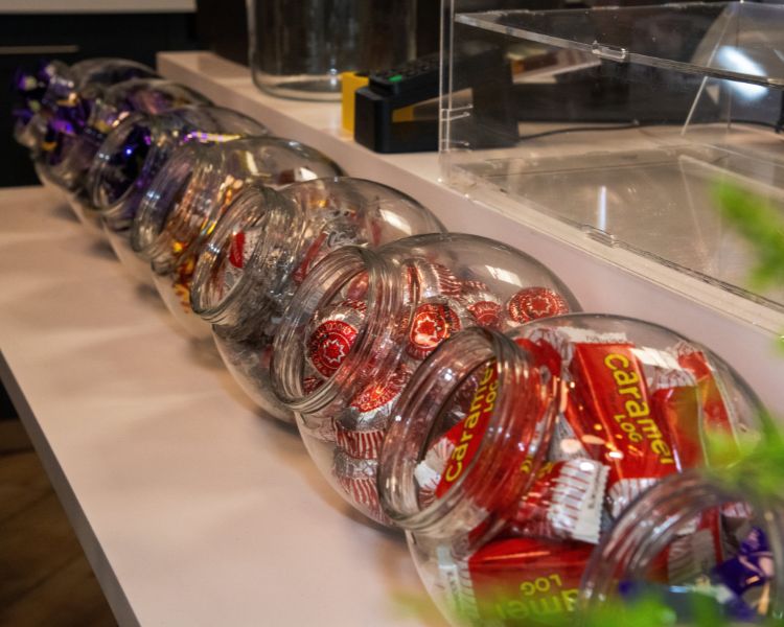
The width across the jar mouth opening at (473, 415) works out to 0.115 m.
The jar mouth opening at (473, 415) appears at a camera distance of 0.904 m.
